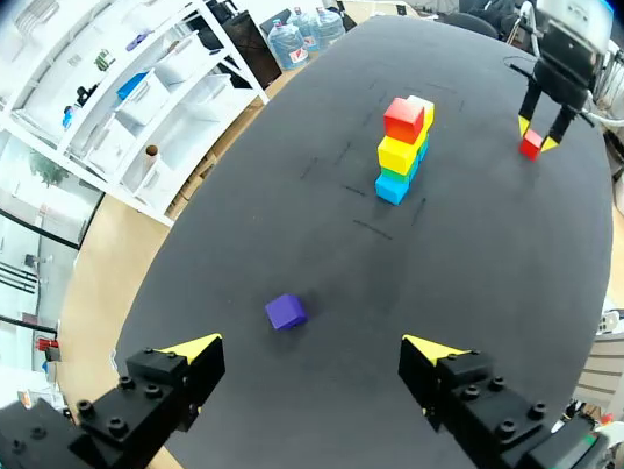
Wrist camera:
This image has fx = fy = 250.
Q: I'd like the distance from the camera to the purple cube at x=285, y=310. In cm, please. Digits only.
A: 25.1
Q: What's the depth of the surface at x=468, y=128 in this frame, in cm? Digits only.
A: 29.1
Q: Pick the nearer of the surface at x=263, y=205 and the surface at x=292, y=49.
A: surface at x=263, y=205
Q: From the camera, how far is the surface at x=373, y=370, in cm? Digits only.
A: 22.7
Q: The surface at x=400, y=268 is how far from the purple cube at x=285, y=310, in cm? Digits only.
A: 13.5
